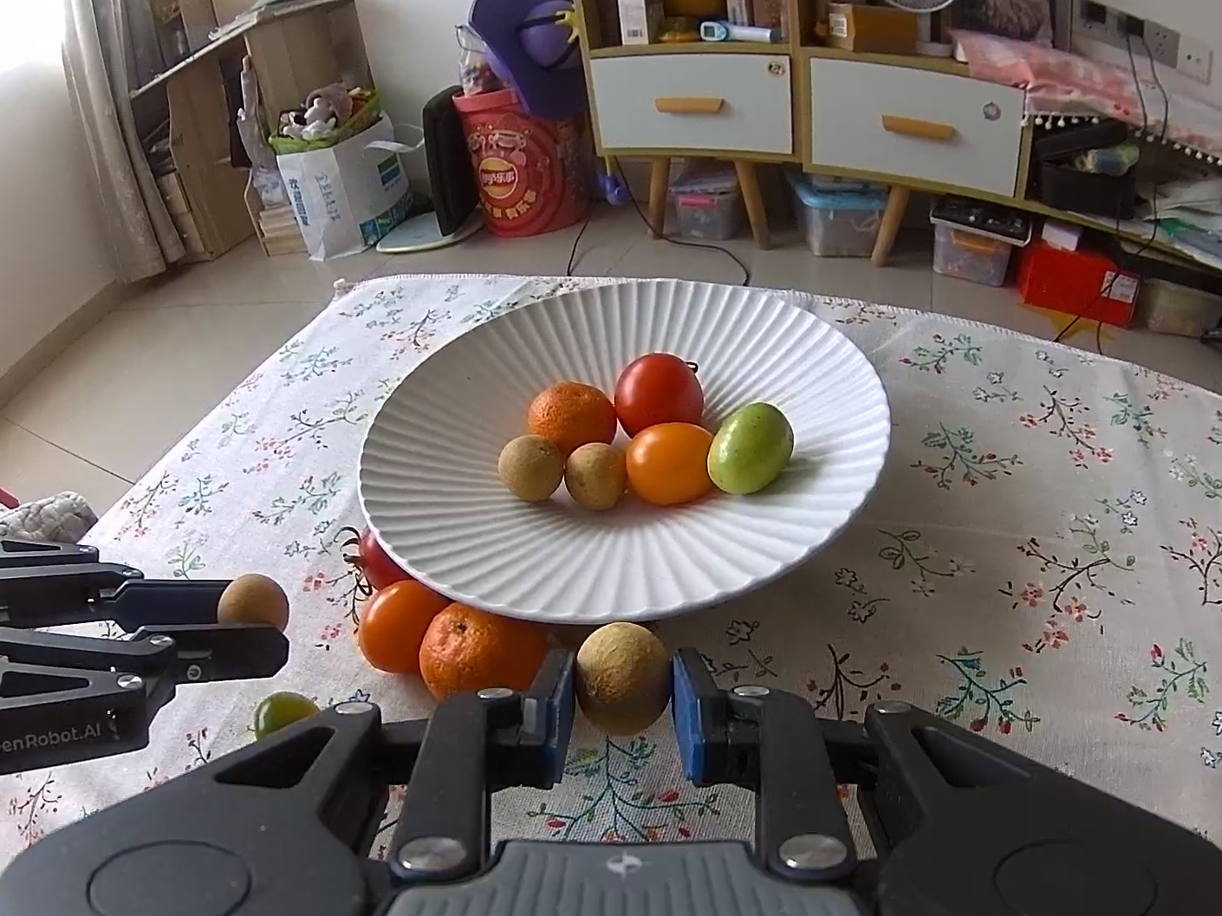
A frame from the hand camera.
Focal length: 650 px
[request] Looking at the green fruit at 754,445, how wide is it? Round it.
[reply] 3 centimetres
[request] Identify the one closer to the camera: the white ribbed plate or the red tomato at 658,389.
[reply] The white ribbed plate
